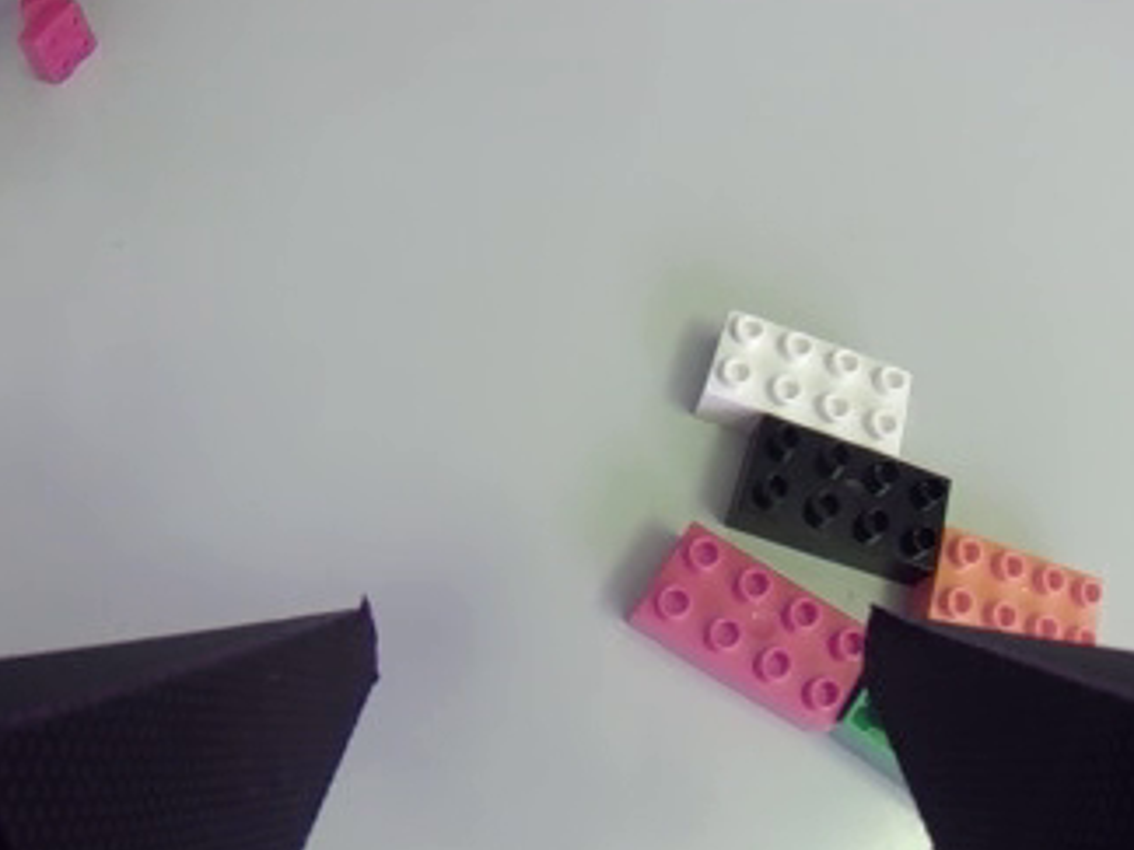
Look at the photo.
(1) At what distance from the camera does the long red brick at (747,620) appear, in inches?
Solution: 8.2 inches
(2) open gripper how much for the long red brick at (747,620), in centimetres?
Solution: 3.3 centimetres
